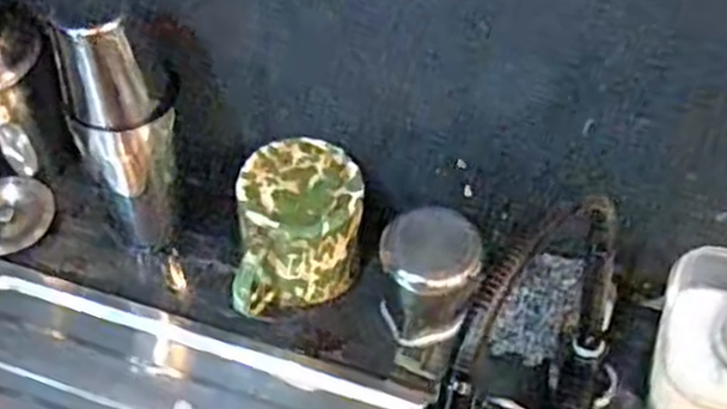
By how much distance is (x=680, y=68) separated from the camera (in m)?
0.656

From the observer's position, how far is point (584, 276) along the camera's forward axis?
0.693 m

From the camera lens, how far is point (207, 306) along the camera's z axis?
751 mm

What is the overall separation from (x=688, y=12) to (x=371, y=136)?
0.247m

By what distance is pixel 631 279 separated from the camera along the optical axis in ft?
2.289

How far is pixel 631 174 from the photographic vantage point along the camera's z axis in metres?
0.681

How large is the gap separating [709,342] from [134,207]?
0.463 metres

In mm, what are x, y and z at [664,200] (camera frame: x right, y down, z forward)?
(224, -2, 678)

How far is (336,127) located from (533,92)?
15.7 cm

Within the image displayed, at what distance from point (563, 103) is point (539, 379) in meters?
0.214

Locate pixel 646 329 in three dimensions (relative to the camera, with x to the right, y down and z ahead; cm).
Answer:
(21.6, 9.7, 68.9)

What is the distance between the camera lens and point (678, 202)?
0.677 metres

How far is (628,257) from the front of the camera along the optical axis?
2.275 ft

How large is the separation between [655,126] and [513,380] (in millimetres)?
219

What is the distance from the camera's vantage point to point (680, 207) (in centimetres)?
67.6

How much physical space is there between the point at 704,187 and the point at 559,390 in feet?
0.610

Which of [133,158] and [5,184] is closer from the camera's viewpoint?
[133,158]

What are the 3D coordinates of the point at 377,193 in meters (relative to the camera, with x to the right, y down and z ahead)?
(0.010, -0.009, 0.729)

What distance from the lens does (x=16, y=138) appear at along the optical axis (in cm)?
74.6
